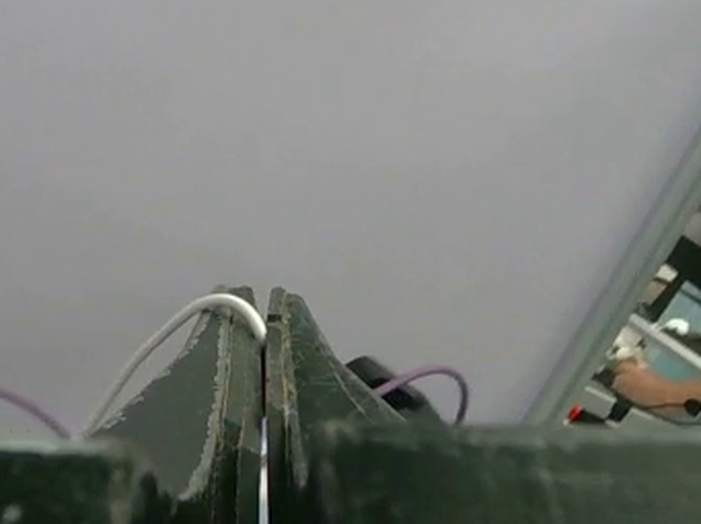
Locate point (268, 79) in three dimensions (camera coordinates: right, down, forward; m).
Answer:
(-0.083, -0.184, 0.798)

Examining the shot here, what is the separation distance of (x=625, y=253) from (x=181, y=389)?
79.0 centimetres

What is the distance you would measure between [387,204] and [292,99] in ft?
0.474

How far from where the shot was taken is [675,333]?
0.972 metres

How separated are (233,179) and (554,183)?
32.4 cm

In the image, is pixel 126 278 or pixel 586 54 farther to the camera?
pixel 126 278

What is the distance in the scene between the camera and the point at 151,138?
0.835 metres

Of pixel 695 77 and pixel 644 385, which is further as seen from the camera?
pixel 644 385

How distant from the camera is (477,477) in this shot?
0.035 meters

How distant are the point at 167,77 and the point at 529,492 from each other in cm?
82.3

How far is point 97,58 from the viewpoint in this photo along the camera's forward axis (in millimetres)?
808

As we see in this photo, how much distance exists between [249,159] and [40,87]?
0.785ft

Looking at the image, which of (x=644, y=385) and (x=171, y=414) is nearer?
(x=171, y=414)

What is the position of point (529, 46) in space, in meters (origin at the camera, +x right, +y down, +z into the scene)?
(0.167, -0.203, 0.762)

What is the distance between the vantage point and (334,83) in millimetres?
794

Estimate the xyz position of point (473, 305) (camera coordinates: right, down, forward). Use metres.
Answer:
(0.128, 0.044, 0.868)

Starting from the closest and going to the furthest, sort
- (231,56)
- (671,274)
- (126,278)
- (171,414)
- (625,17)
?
(171,414), (625,17), (231,56), (126,278), (671,274)

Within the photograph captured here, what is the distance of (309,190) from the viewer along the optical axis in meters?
0.839

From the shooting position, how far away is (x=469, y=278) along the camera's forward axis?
2.813ft

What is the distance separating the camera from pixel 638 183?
31.56 inches

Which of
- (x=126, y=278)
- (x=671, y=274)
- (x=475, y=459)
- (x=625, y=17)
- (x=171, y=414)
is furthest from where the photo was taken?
(x=671, y=274)

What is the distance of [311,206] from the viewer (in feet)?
2.774
